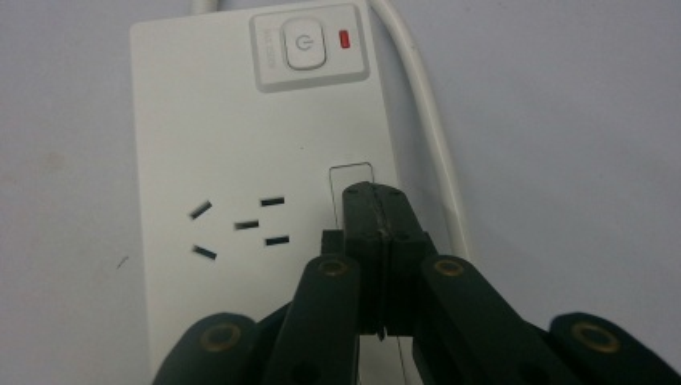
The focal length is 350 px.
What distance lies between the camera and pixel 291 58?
0.116 meters

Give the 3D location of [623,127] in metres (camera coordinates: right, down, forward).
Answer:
(0.117, -0.027, 0.142)

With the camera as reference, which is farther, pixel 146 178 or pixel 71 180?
pixel 71 180

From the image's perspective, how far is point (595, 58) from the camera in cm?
14.6

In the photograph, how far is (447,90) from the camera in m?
0.144

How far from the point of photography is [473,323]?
56 mm

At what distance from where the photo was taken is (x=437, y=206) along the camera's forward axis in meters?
0.137

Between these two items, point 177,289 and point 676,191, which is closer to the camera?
point 177,289

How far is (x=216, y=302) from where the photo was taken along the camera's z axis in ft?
0.354

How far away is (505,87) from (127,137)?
155mm

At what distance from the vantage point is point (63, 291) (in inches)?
5.13

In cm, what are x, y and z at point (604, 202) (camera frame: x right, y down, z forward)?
(10.5, 0.4, 13.8)

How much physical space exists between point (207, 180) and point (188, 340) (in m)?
0.066

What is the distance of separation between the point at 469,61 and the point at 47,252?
0.184 metres

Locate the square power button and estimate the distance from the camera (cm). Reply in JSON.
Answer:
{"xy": [301, 42], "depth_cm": 11.7}

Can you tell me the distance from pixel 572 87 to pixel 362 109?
96 mm

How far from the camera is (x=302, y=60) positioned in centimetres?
11.6
